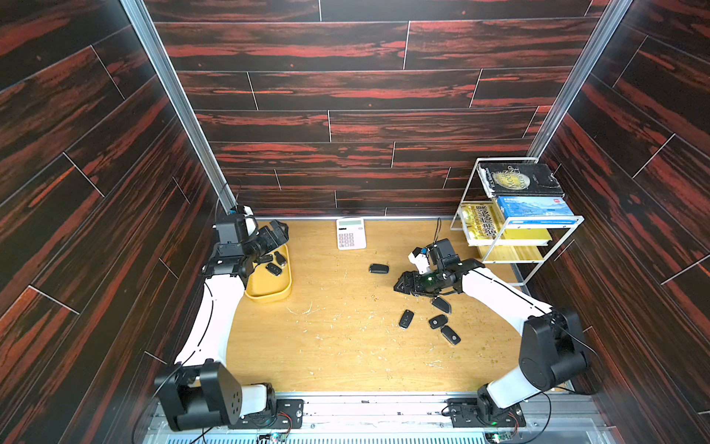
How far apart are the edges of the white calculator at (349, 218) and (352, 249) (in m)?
0.15
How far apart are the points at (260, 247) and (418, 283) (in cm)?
44.8
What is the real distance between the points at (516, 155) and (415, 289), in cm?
65.7
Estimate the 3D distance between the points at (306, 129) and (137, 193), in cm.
52.2
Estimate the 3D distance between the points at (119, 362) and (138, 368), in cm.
6.8
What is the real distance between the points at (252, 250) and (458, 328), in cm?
70.5
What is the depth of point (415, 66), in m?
0.78
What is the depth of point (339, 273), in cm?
105.9
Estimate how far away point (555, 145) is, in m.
0.91
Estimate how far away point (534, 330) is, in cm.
44.4
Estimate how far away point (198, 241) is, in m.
0.97
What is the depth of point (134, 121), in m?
0.69
